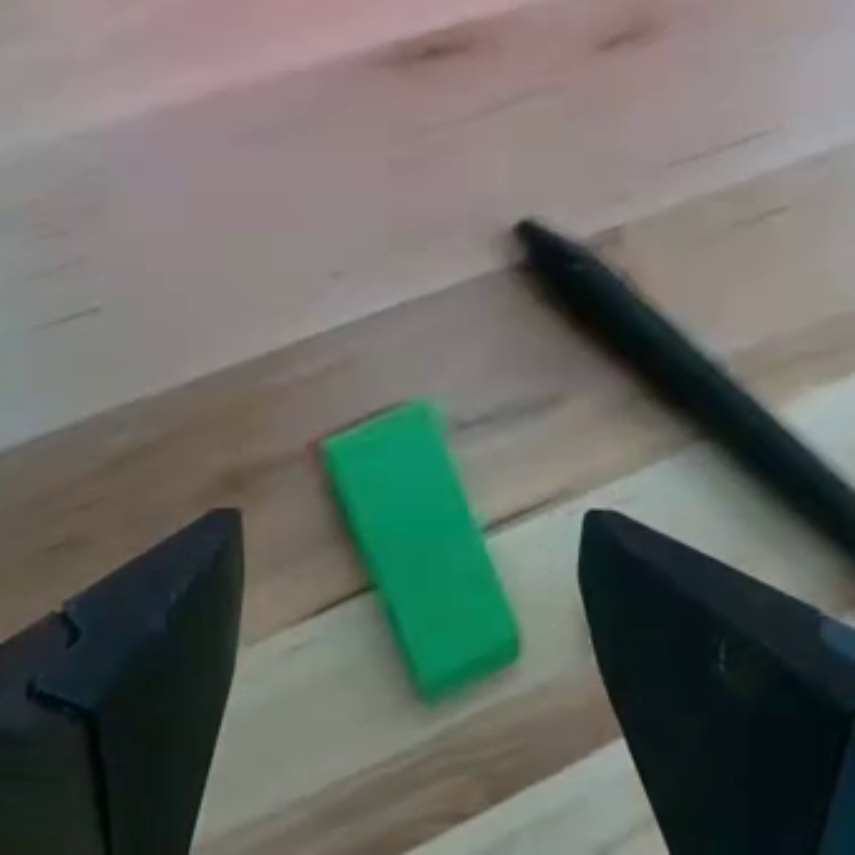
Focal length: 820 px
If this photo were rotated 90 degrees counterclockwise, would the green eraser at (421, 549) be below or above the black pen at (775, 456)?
below

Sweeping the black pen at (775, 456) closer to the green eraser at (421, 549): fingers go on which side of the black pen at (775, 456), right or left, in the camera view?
right

